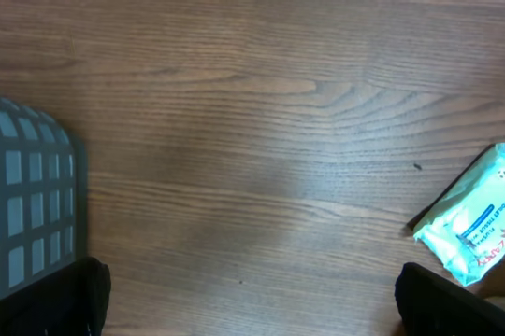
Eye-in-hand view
Q: Does the end effector have to travel left to line up with the grey grid basket located at x=15, y=230?
A) No
B) Yes
A: B
Q: How far does the grey grid basket located at x=15, y=230 lie from the point of view of this shot?
A) 112 mm
B) 215 mm
A: B
Q: If we only count the gripper's forward direction, how far is the crinkly green-and-blue plastic packet located at x=478, y=219 from the fingertips?
A) 629 mm
B) 80 mm
C) 316 mm
D) 159 mm
A: D
Q: left/right distance from the fingertips to the crinkly green-and-blue plastic packet located at x=478, y=219
A) right by 212 mm
B) left by 212 mm
A: A
